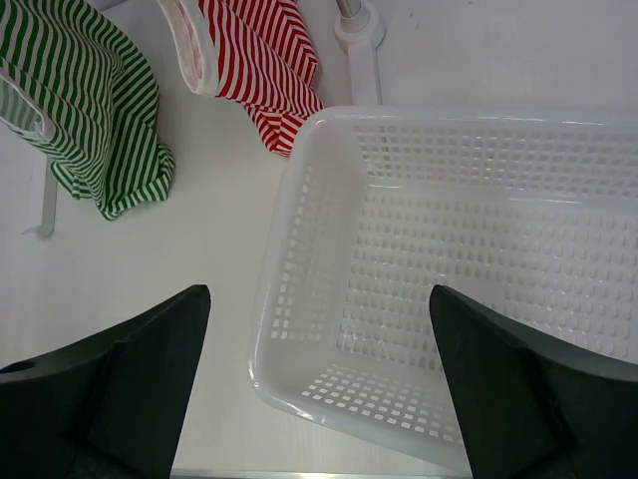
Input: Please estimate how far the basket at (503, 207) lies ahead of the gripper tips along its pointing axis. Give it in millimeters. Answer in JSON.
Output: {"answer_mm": 194}
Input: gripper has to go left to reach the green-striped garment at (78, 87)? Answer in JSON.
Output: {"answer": true}
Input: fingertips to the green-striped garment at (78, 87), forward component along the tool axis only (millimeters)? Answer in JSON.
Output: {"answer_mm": 302}
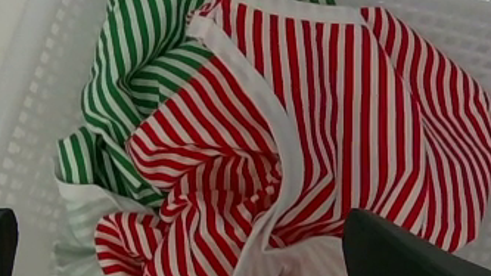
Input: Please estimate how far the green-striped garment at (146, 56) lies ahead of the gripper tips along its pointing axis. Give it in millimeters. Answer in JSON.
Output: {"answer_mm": 206}
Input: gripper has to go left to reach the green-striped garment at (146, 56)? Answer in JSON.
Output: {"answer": true}
